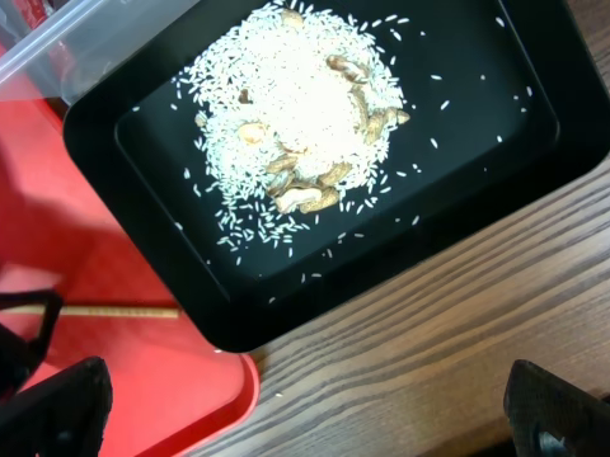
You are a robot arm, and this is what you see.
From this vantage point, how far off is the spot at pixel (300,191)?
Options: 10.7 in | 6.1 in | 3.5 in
10.7 in
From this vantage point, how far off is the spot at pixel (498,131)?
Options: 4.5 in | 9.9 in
9.9 in
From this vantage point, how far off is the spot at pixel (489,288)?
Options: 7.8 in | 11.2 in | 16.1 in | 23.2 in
11.2 in
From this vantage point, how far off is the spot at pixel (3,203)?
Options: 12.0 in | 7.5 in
12.0 in
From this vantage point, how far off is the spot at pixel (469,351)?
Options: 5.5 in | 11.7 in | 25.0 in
11.7 in
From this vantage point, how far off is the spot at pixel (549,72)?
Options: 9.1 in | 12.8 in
9.1 in
